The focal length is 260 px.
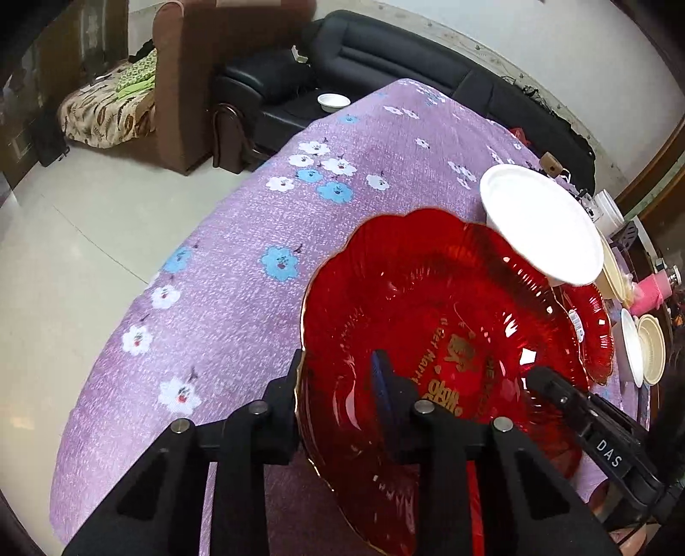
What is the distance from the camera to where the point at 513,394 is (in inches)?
5.84

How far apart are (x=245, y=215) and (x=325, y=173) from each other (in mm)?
74

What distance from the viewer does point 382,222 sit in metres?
0.136

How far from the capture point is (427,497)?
4.5 centimetres

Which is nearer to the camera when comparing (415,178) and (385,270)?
(385,270)

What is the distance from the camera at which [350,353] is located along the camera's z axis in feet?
0.429

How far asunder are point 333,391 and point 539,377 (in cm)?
15.0

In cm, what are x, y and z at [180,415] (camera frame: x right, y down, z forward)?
(-7.6, 6.0, 9.7)

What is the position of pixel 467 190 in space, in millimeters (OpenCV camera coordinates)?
(143, -110, 259)

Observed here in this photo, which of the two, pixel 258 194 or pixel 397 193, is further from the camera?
pixel 397 193

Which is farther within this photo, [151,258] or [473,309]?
[151,258]

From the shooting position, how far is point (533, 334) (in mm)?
162

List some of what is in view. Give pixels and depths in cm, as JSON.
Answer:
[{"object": "purple flowered tablecloth", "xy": [240, 223], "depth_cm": 15.5}]

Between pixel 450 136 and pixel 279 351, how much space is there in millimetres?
378

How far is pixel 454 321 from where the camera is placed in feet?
0.547

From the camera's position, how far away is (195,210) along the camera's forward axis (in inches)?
40.11

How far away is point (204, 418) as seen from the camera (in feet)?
0.331

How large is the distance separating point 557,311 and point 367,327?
15.2 centimetres
